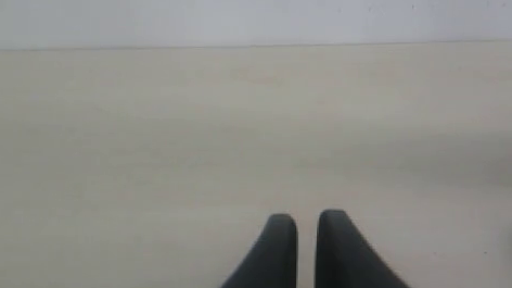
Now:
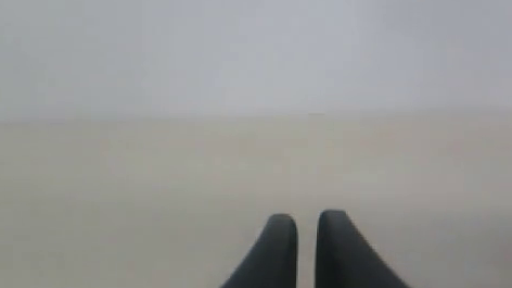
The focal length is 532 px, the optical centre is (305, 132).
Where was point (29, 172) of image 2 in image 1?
[24, 95]
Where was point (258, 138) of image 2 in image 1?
[258, 63]
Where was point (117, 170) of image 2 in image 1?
[114, 94]
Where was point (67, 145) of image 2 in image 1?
[62, 69]
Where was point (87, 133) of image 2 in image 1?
[81, 57]
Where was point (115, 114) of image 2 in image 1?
[110, 38]
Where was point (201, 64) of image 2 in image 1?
out of view
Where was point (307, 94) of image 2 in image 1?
[308, 17]
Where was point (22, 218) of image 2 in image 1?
[18, 141]
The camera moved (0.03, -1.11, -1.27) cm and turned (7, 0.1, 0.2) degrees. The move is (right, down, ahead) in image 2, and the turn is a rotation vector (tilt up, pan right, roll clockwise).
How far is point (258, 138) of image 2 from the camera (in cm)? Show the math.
Same point in image 1: (258, 63)
Lens distortion: small
With the camera's turn undone = (258, 63) rotated by (-7, -0.1, -0.2) degrees = (257, 129)
Parallax in y = 129 − 138 = -9 px, too small to triangulate
Depth by eye ≈ 65.5 cm
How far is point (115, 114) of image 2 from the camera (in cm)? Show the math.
Same point in image 1: (110, 38)
Lens distortion: small
With the camera's turn undone = (110, 38) rotated by (-7, -0.1, -0.2) degrees = (111, 105)
Parallax in y = 105 − 114 = -9 px, too small to triangulate
Depth by eye ≈ 69.4 cm
